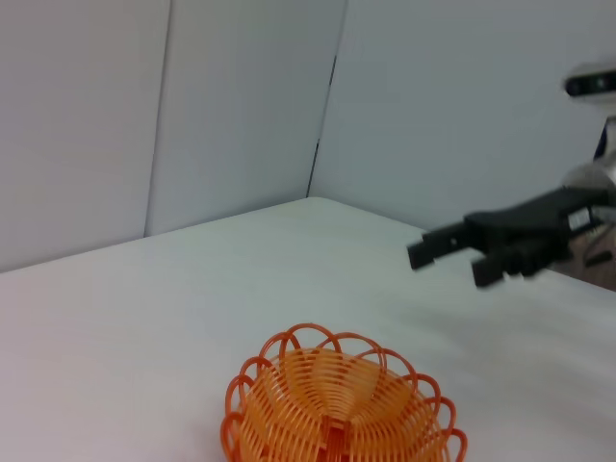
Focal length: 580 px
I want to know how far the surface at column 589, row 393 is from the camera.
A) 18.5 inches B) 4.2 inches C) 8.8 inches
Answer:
A
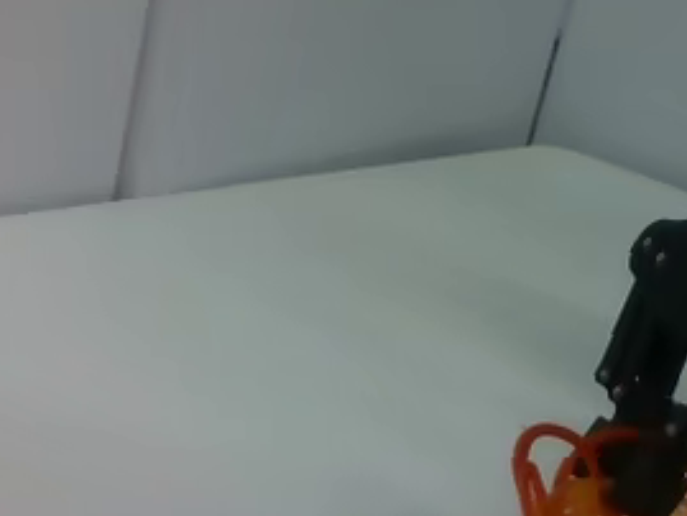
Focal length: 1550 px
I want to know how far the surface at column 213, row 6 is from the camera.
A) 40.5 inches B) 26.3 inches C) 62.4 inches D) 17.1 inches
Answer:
B
